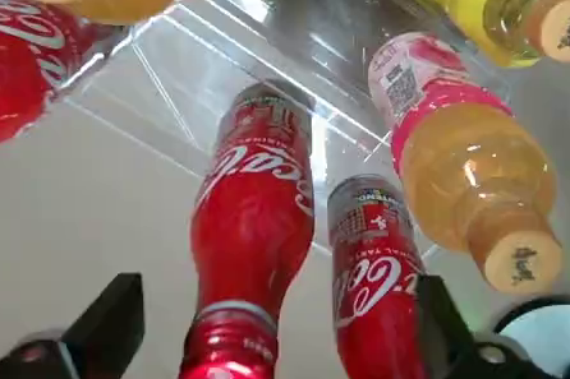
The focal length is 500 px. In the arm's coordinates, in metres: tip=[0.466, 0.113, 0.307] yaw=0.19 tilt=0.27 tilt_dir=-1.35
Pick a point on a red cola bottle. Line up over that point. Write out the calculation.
Red cola bottle: at (253, 225)
Going straight down, the gripper lands at: (287, 219)
Error right in the picture ~ -0.013 m
Error up in the picture ~ 0.001 m
Picture right, in the arm's axes = (cos(yaw), sin(yaw)) = (cos(0.19), sin(0.19)) = (0.982, 0.189)
Picture up, in the arm's axes = (-sin(yaw), cos(yaw)) = (-0.189, 0.982)
Move = error right * picture right + error up * picture up = -0.013 * (0.982, 0.189) + 0.001 * (-0.189, 0.982) = (-0.013, -0.001) m
New position = tip + move = (0.466, 0.113) + (-0.013, -0.001) = (0.453, 0.112) m
Length of the move = sqrt((-0.013)**2 + (-0.001)**2) = 0.013 m
Lined up before moving (within 0.02 m)? 0.013 < 0.02, so yes
